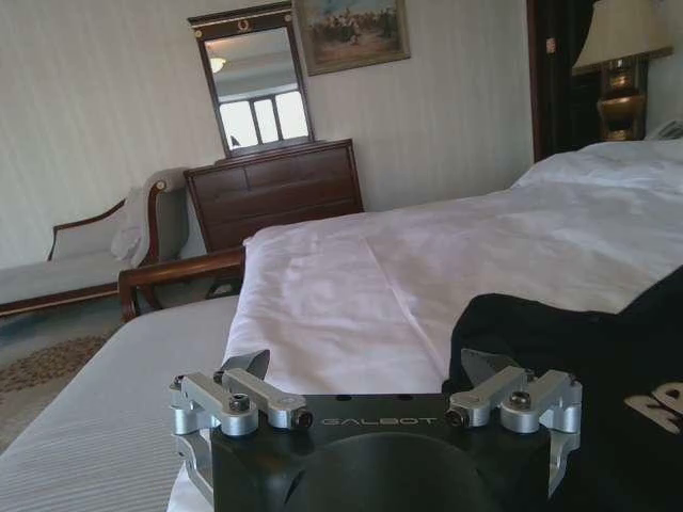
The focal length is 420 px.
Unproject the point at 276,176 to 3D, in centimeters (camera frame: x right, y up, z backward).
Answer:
(-44.7, 57.8, -285.0)

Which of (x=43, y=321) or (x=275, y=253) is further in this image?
(x=43, y=321)

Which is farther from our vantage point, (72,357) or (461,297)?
(72,357)

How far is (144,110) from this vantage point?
3.090 m

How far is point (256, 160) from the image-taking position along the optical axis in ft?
9.227

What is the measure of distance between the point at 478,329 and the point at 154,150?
326.6 cm

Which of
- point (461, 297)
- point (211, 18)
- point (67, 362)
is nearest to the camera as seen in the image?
point (461, 297)

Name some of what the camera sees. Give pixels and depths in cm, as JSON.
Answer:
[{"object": "black T-shirt", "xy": [598, 362], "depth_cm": 43.4}]

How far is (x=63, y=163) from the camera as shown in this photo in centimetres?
311.9

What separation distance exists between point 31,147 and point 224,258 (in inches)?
101.51

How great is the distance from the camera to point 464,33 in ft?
10.511

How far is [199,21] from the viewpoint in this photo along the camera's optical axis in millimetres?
2910

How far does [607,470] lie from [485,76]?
3532 mm

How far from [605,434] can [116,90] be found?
3553 mm

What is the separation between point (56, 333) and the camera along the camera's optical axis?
268.8 cm

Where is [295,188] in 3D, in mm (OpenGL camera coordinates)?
(-327, 504, -2882)

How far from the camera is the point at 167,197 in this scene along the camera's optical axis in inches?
106.56

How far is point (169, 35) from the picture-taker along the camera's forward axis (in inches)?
117.37
